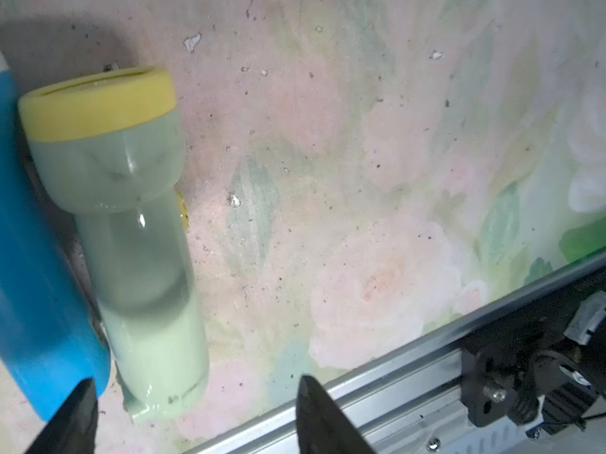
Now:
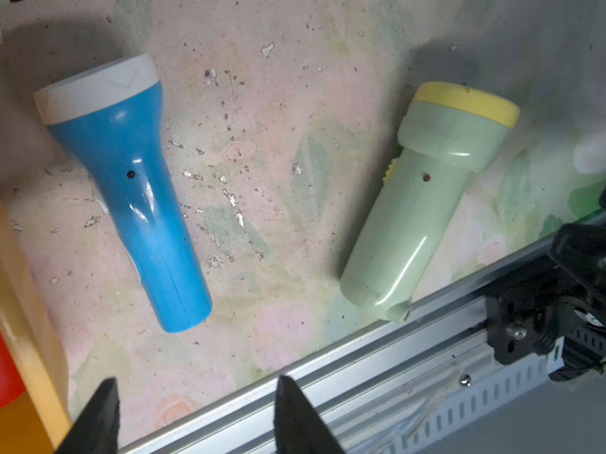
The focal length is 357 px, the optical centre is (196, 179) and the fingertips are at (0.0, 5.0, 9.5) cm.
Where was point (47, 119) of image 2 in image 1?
out of view
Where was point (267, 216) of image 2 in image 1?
[194, 257]
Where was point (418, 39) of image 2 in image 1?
[392, 42]
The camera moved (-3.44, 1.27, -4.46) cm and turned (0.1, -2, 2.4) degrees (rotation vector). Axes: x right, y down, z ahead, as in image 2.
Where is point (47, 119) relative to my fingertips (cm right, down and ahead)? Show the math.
In image 1: out of view, so can't triangulate
Depth by eye: about 12.9 cm
Right of the camera: about -5.4 cm
Down from the camera: about -2.0 cm
From the fingertips = (right, down, depth) - fingertips = (-5.4, -2.0, 12.9) - (0.0, 5.0, 9.5) = (-5.4, -7.0, 3.4) cm
Between the fingers? no
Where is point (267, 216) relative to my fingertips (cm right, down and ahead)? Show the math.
In image 1: (194, 257)
Lens distortion: small
Corrected for the turn = (194, 257) rotated by (-0.1, 2, -2.4) degrees = (210, 257)
Shift in x = 210 - 267 = -57 px
Pixels from centre = 210 - 196 = 14 px
Depth = (focal length * move right - pixels from centre * move ahead) / shift = (357 * (-3.44) - 14 * (-4.46)) / (-57) = (-1228.08 - (-62.44)) / (-57) = -1165.64 / (-57) = 20.4 cm
Right of the camera = (x - centre x) * depth / focal length = (267 - 196) * 20.4 / 357 = 4.1 cm
Down from the camera = (y - centre y) * depth / focal length = (216 - 179) * 20.4 / 357 = 2.1 cm
From the fingertips = (right, down, depth) - fingertips = (4.1, 2.1, 20.4) - (0.0, 5.0, 9.5) = (4.1, -2.9, 10.9) cm
Between the fingers? no
